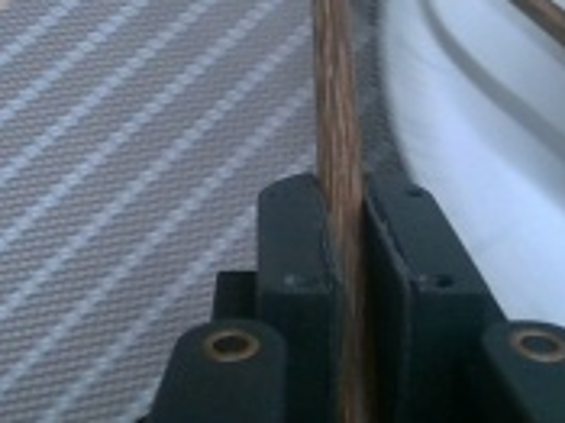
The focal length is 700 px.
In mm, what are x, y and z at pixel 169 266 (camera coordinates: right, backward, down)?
(-27, -169, 13)

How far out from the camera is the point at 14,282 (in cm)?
16.5

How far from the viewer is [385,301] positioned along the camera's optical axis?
8.5 centimetres

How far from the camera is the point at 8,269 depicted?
0.545 ft

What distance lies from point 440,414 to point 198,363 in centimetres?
2.8

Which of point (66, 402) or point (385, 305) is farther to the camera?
point (66, 402)

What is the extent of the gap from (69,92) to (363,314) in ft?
0.391

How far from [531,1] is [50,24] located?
0.122 m

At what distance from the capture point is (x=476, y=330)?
0.252ft

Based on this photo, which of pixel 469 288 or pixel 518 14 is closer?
pixel 469 288

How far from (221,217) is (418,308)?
4.03 inches

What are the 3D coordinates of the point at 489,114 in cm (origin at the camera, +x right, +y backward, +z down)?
(5.4, -18.2, -2.5)

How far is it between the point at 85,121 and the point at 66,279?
0.041 metres

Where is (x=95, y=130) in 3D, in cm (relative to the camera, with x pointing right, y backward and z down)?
(-4.8, -17.8, -2.1)

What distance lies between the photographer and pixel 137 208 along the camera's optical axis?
0.173m

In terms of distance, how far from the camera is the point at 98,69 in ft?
0.600

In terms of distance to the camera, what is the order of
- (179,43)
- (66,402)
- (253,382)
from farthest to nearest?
(179,43) → (66,402) → (253,382)

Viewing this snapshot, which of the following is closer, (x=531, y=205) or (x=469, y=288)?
(x=469, y=288)

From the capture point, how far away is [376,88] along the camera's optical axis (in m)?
0.188

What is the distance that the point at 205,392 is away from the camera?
0.213 feet

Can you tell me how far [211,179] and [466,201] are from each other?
6.3cm

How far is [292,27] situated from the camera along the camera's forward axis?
191 mm

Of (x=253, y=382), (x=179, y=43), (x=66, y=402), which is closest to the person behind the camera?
(x=253, y=382)
